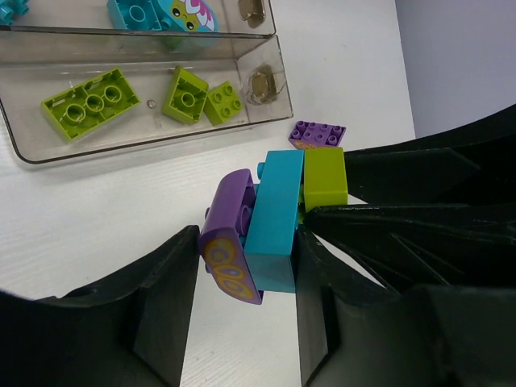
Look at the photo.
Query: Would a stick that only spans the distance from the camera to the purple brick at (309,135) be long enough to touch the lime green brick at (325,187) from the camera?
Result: yes
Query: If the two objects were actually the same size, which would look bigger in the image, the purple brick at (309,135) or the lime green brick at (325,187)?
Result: the lime green brick
